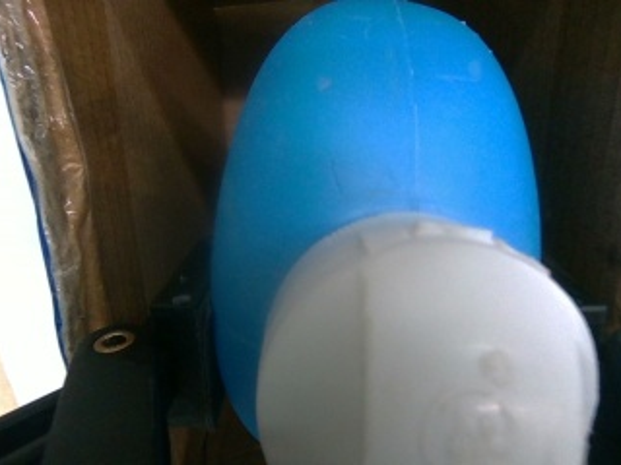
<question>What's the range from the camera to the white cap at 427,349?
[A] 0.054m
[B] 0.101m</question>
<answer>A</answer>
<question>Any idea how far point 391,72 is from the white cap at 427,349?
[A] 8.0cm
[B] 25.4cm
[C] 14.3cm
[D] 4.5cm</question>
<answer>D</answer>
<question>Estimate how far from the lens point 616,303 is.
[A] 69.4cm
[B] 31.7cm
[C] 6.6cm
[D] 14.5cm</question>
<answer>C</answer>
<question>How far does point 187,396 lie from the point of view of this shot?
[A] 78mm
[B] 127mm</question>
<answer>A</answer>
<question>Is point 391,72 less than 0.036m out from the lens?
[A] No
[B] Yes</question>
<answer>A</answer>
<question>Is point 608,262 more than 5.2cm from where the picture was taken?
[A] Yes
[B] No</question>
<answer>A</answer>
